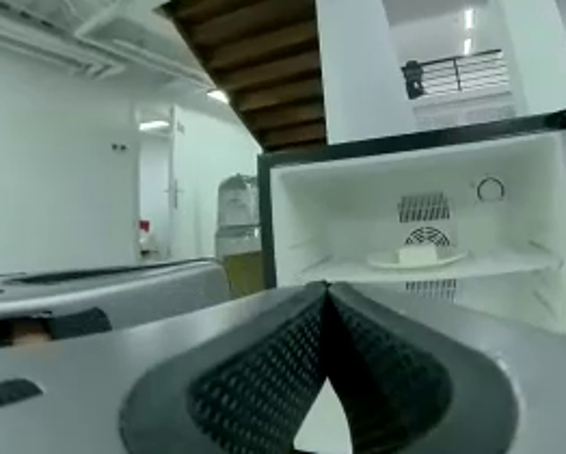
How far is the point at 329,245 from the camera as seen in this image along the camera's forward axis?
0.679m

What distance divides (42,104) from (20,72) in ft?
1.439

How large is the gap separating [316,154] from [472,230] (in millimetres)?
332

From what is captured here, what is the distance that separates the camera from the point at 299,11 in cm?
233.8

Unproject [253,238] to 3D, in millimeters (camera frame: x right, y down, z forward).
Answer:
(-272, 114, 3151)

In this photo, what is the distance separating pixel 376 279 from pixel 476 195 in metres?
0.243

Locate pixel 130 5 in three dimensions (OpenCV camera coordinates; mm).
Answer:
(-1399, -1803, 2282)

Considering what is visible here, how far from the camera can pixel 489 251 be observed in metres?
0.542

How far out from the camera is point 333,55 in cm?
167.2

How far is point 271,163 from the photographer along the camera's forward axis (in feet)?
1.661

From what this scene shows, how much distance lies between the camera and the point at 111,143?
4.001 meters

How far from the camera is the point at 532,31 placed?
91.4cm

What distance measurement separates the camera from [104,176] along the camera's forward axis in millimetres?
4019

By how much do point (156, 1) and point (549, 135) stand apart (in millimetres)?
2979

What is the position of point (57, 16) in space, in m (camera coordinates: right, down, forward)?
(-2.492, -2.003, 2.646)

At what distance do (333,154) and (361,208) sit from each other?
0.669 ft

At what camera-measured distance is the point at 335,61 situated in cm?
167.6
